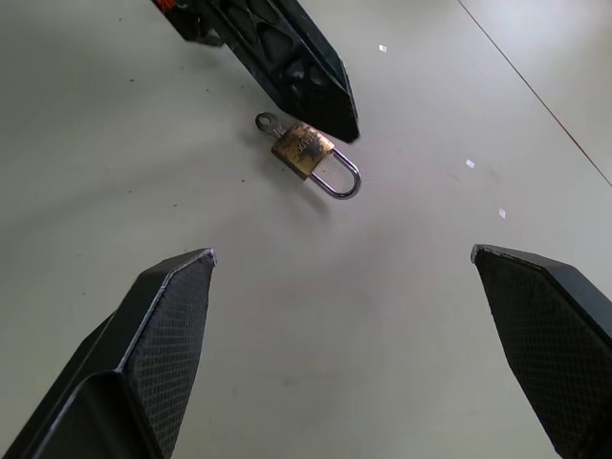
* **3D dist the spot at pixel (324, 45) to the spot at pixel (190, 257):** 10 centimetres
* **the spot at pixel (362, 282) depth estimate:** 16 centimetres
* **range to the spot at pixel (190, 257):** 9 centimetres
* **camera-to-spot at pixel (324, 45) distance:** 15 centimetres
